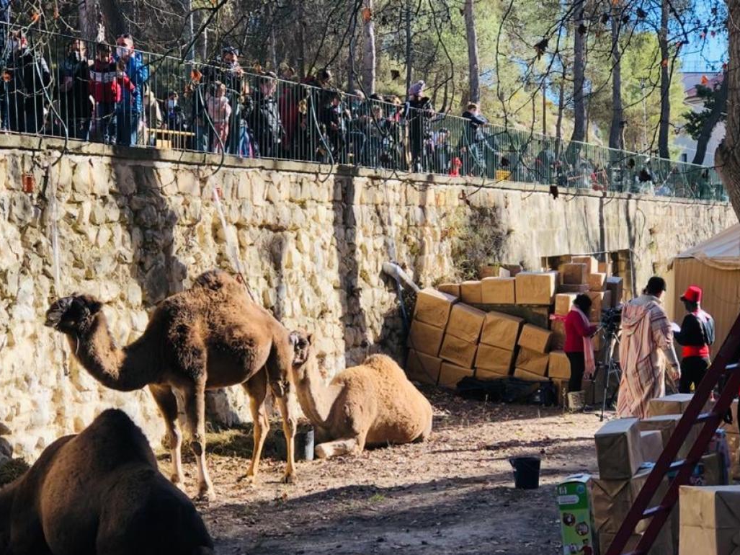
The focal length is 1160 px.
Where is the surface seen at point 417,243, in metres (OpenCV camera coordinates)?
(0.77, -0.54, 18.79)

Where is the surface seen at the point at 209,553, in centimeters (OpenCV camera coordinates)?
(-90, 154, 646)

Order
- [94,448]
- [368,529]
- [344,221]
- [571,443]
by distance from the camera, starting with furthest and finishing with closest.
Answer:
[344,221] > [571,443] > [368,529] > [94,448]

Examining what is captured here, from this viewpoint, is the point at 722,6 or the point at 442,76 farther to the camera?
the point at 442,76

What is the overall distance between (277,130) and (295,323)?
2.56 m

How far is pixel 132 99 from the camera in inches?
499

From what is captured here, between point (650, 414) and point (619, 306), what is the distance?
29.6 feet

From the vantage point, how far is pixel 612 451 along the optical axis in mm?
6783

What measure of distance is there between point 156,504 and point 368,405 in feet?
22.9

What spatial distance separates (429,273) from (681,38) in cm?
1020

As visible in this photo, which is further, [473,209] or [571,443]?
[473,209]

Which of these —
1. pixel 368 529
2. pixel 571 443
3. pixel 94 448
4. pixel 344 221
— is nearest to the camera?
pixel 94 448

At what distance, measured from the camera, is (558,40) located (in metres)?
9.12

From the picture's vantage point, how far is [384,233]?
17.9 metres

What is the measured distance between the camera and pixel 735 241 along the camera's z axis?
2057cm

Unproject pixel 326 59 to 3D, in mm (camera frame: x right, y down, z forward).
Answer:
(-933, -4705, 25078)

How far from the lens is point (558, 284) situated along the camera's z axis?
1828 centimetres

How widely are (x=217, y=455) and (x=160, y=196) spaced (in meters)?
2.93

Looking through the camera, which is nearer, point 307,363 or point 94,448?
point 94,448

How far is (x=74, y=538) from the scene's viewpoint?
711 cm

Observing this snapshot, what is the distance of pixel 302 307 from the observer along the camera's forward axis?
50.9 ft

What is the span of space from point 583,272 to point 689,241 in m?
16.7

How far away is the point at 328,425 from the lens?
13227 millimetres
